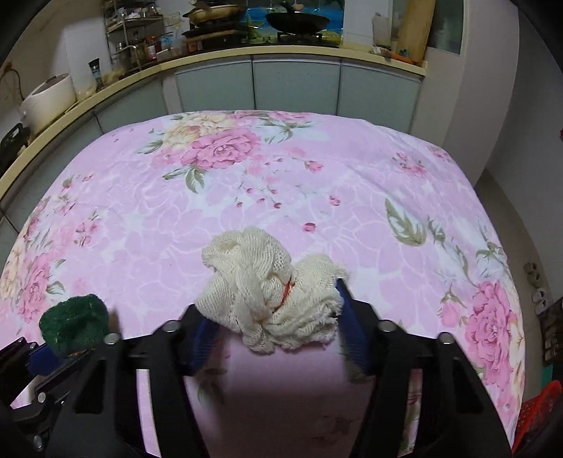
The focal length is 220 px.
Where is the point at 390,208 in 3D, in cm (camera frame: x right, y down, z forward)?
(8.7, -1.8, 15.3)

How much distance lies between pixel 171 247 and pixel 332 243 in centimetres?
10.9

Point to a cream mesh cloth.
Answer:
(271,296)

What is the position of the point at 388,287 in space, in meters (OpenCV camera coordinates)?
(0.064, 0.033, 0.114)

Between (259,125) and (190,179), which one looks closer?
(190,179)

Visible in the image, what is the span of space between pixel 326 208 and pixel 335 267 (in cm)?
5.6

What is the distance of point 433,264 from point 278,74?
90.2cm

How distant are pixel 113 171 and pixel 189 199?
14.5 cm

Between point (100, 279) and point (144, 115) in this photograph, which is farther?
point (144, 115)

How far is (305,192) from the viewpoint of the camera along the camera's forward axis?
166 millimetres

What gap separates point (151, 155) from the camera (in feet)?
0.70

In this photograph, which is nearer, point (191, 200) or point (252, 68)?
point (191, 200)

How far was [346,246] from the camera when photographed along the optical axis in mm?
133

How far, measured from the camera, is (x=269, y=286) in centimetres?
9.1

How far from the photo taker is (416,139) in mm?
248

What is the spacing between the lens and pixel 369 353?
0.07 meters

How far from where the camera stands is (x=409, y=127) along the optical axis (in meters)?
0.82

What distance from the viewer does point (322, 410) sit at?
0.253 ft
